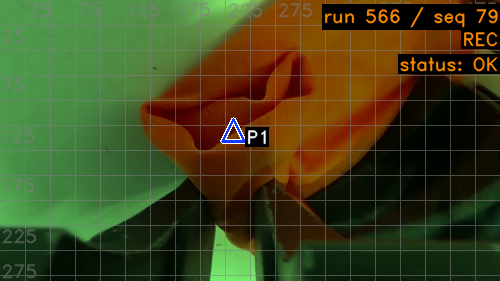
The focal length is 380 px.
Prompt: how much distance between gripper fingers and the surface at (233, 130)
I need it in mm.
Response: approximately 33 mm

